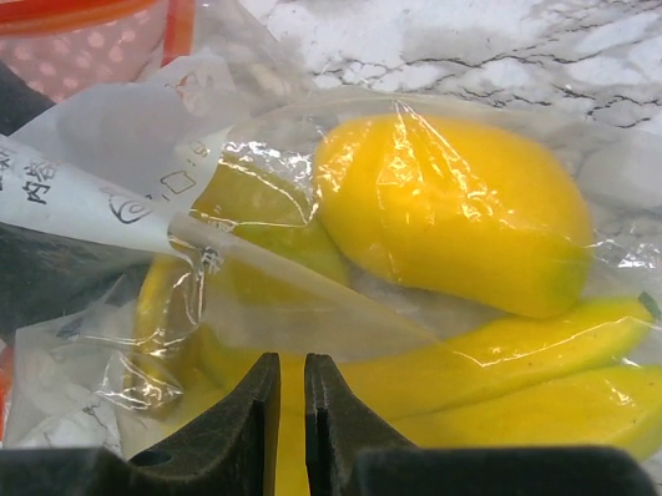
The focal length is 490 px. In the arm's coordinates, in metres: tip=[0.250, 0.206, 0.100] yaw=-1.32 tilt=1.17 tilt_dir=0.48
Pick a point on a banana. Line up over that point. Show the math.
Banana: at (627, 408)
Going straight down, the gripper lands at: (384, 379)
Offset right in the picture ≈ 0.091 m
Offset up in the picture ≈ -0.015 m
Picture right, in the arm's axes = (cos(yaw), sin(yaw)) = (cos(-1.32), sin(-1.32)) = (0.248, -0.969)
Picture up, in the arm's axes = (-sin(yaw), cos(yaw)) = (0.969, 0.248)
Move = offset right * picture right + offset up * picture up = 0.091 * (0.248, -0.969) + (-0.015) * (0.969, 0.248) = (0.008, -0.092) m
Goal = tip + move = (0.250, 0.206) + (0.008, -0.092) = (0.258, 0.114) m
Length of the move = sqrt(0.008^2 + (-0.092)^2) = 0.092 m
Lined up before the move (within 0.02 m)? 0.092 >= 0.02, so no
